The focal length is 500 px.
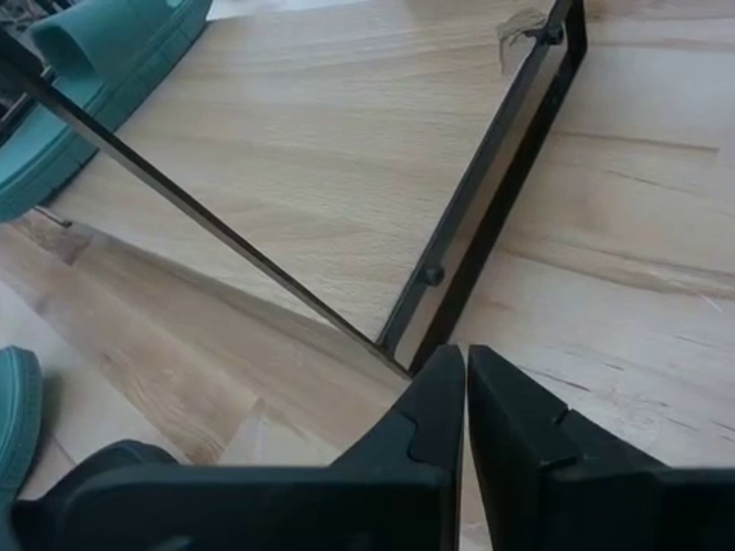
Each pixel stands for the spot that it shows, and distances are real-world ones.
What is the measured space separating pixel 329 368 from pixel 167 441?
0.102 meters

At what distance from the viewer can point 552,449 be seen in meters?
0.060

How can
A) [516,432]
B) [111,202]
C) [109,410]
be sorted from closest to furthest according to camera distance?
[516,432] < [109,410] < [111,202]

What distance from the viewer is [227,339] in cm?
29.0

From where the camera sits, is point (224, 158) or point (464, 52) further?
point (224, 158)

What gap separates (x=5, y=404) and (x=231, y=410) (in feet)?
0.537

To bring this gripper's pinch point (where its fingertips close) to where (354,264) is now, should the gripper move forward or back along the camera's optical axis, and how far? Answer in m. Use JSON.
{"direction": "forward", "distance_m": 0.100}

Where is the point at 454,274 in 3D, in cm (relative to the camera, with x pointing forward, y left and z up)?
(21.6, -3.8, 0.0)

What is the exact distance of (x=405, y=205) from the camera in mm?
210

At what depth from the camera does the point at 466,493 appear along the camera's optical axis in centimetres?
18.2

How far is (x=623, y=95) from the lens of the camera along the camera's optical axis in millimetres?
233

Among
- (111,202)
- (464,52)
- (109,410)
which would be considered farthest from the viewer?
(111,202)

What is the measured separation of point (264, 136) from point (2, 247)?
14.41 inches

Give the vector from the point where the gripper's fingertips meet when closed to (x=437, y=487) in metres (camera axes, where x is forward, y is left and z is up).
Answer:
(-0.073, 0.016, 0.004)

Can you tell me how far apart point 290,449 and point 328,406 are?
1.02 inches

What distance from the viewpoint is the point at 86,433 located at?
311 mm

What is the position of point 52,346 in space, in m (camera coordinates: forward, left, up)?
(0.379, 0.225, -0.051)

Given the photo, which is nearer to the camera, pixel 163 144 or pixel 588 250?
pixel 588 250

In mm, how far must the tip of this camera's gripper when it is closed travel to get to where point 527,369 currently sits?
97

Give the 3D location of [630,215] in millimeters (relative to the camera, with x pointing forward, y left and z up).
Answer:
(201, -111, 26)

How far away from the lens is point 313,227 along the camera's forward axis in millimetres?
232

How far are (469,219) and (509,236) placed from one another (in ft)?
0.072

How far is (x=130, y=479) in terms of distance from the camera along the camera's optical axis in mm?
37

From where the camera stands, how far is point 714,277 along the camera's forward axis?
0.567 ft

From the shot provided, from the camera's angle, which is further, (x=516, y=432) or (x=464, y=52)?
(x=464, y=52)

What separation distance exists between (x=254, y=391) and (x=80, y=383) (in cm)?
15.1

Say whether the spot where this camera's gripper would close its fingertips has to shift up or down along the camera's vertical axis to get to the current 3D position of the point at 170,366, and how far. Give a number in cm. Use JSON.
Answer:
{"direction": "down", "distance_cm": 3.4}
